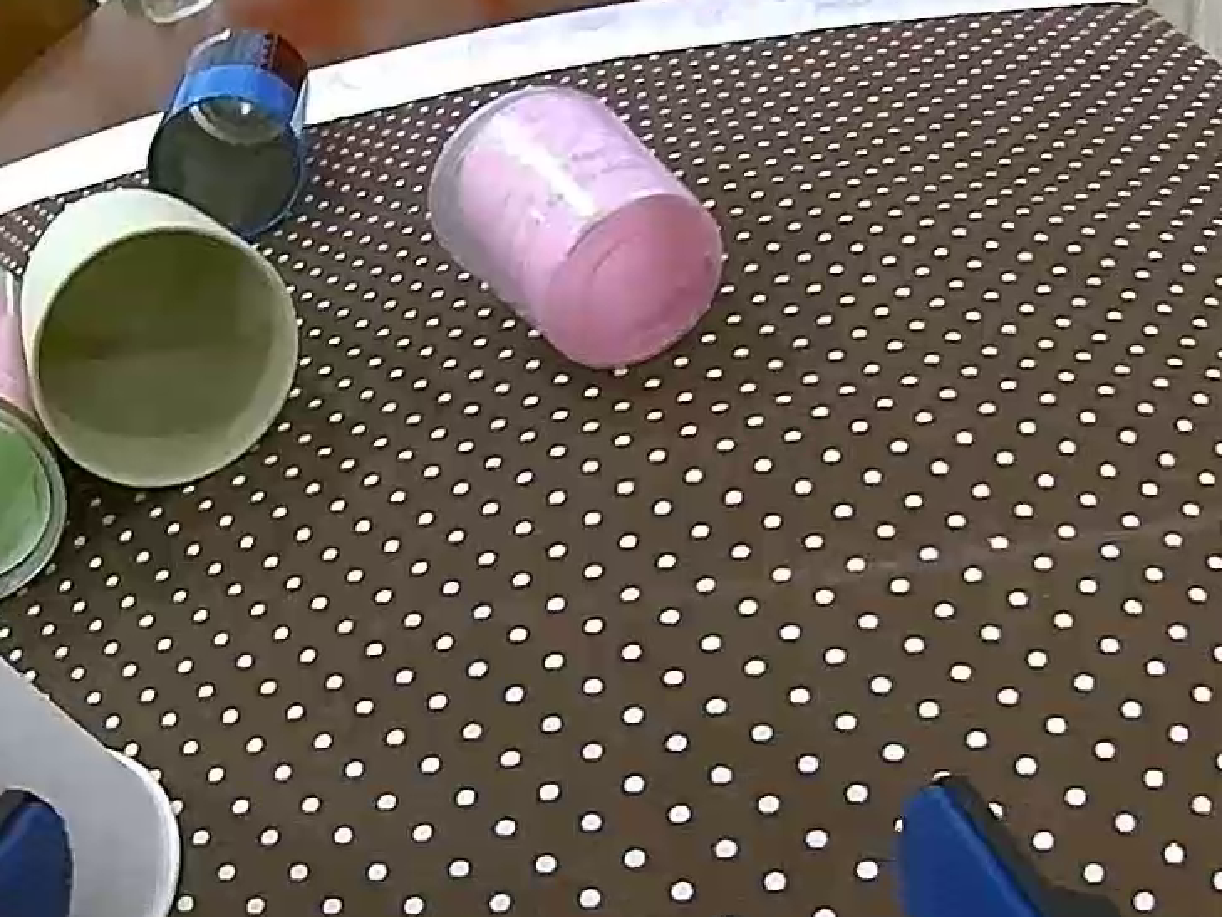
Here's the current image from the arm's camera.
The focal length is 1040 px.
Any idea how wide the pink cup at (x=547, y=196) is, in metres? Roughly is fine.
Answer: Just about 0.06 m.
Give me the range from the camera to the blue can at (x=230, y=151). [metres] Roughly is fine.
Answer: Roughly 0.39 m from the viewpoint.
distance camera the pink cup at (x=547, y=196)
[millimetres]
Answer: Its depth is about 268 mm.
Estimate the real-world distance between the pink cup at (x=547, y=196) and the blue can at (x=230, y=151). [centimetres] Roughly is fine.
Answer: It comes to 18 cm.
